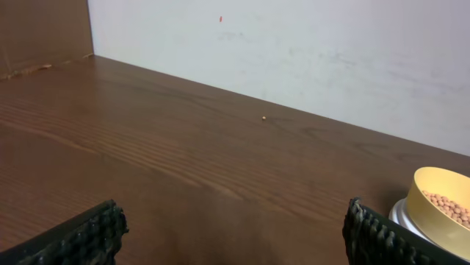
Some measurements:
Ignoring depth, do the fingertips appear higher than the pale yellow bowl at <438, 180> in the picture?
no

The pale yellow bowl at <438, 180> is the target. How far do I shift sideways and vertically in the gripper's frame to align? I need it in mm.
right by 265 mm; down by 121 mm

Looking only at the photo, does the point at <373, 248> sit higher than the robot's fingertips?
no

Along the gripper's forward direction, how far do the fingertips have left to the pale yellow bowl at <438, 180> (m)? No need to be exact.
0.18 m

